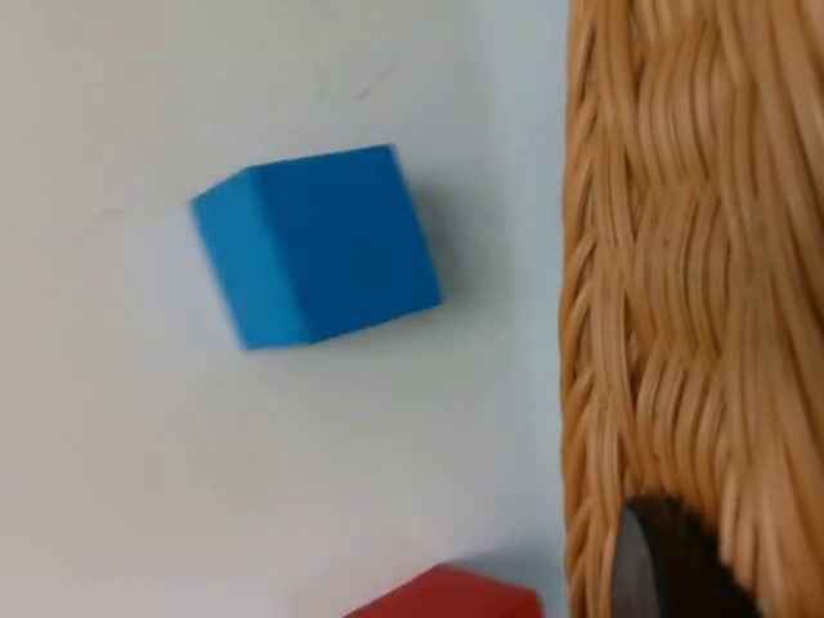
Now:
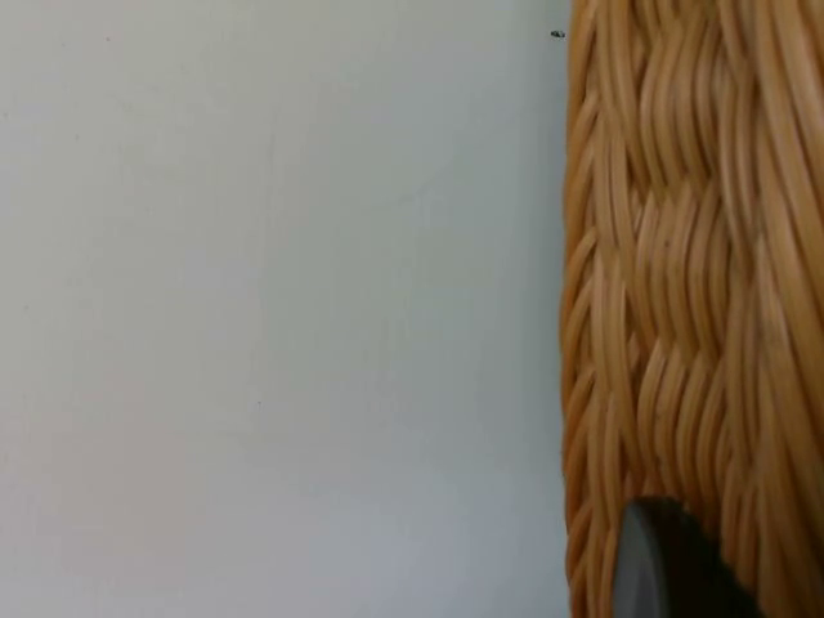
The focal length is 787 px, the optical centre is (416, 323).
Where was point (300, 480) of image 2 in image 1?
out of view
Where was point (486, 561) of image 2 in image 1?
out of view
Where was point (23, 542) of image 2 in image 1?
out of view
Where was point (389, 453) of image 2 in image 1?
out of view
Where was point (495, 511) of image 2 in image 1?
out of view
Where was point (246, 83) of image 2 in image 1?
out of view
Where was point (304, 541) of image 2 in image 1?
out of view
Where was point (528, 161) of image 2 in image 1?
out of view
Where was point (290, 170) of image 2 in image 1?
out of view
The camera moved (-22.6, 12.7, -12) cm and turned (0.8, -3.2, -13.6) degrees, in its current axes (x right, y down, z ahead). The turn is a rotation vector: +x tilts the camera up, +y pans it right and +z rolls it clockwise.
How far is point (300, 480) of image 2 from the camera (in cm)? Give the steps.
Match in image 1: out of view, so can't triangulate
Depth ≈ 25.2 cm
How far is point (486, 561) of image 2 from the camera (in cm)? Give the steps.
Match in image 1: out of view, so can't triangulate
Depth ≈ 29.2 cm
